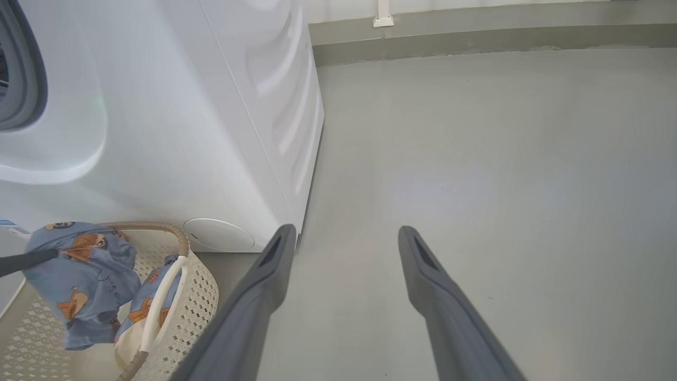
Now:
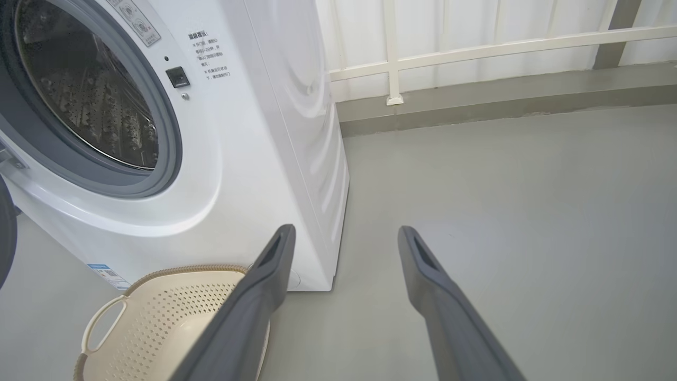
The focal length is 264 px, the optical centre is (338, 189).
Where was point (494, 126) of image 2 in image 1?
[496, 60]
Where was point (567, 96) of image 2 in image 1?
[582, 28]
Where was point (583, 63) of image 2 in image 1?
out of view
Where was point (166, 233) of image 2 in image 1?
[58, 180]
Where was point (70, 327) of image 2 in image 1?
out of view
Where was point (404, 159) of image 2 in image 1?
[390, 94]
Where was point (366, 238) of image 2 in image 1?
[339, 188]
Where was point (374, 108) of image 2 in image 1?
[357, 30]
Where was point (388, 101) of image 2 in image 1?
[375, 22]
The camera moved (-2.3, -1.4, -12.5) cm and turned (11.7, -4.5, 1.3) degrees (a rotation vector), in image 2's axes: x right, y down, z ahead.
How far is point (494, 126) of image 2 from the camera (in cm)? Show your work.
Same point in image 1: (496, 60)
Lens distortion: small
With the camera's turn undone = (496, 60) rotated by (-11.7, 4.5, -1.3) degrees = (510, 113)
Parallax in x = 510 - 494 = 16 px
Pixels from centre = 510 - 338 = 172 px
Depth = (focal length * move right - pixels from centre * move ahead) / parallax = (264 * (-2.3) - 172 * (-12.5)) / 16 = (-607.2 - (-2150)) / 16 = 1542.8 / 16 = 96.4 cm
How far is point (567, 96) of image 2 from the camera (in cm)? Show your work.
Same point in image 1: (582, 28)
Lens distortion: too large to triangulate
Estimated depth: about 90.3 cm
